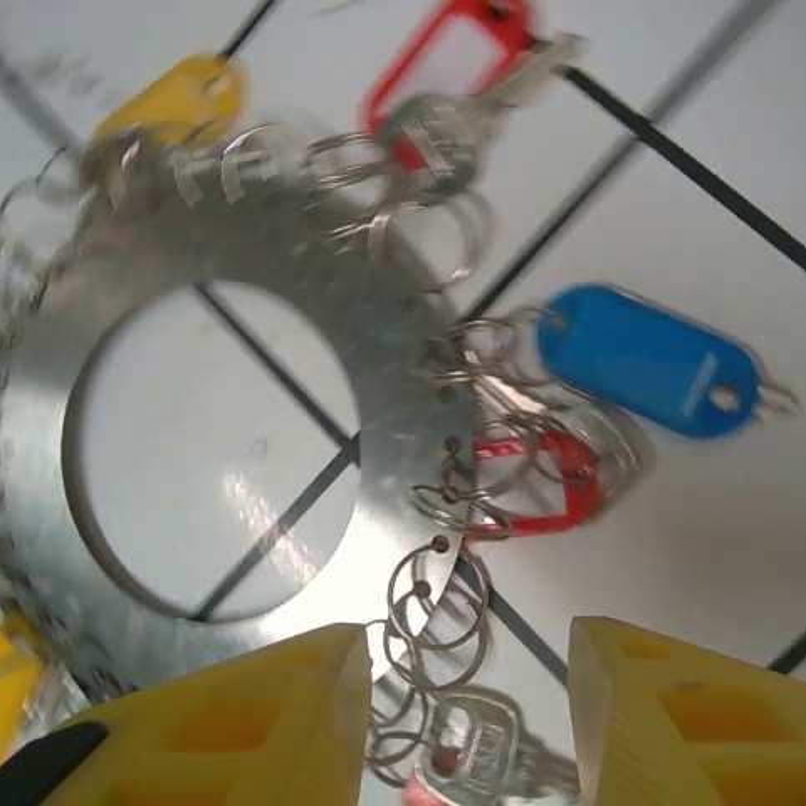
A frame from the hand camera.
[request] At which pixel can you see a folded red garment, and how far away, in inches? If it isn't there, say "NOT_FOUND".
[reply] NOT_FOUND
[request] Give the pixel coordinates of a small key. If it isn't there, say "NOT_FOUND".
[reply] (481, 746)
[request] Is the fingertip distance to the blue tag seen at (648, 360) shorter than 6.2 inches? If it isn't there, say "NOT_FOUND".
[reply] Yes
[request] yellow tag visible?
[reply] Yes
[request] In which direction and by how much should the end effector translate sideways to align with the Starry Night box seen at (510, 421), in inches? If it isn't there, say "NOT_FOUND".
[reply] NOT_FOUND
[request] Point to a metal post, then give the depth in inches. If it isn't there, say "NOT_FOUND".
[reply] NOT_FOUND
